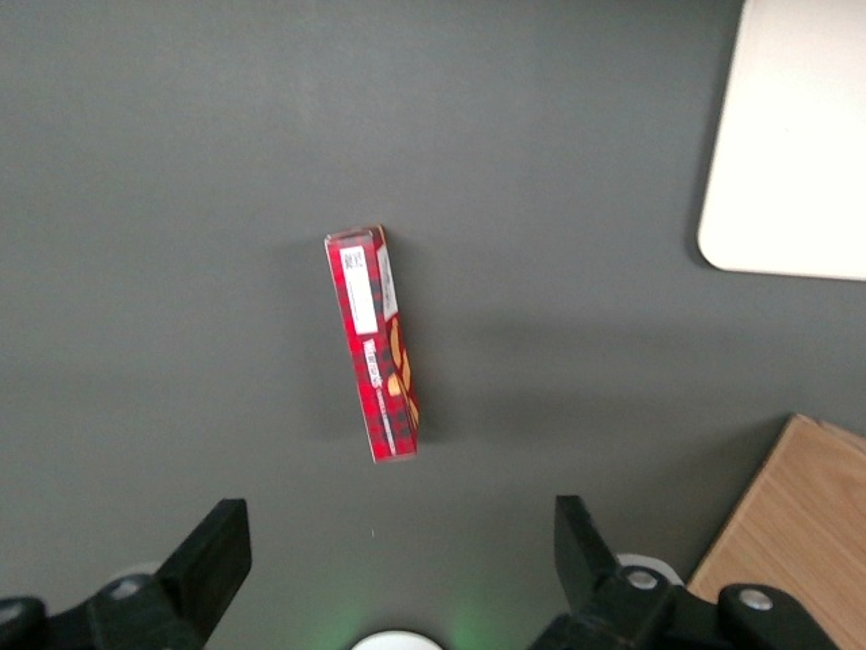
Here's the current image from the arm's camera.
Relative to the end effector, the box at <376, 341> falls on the left.
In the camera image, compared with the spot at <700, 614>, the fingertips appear higher.
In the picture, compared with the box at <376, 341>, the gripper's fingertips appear lower.
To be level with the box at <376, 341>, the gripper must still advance 0.309 meters.
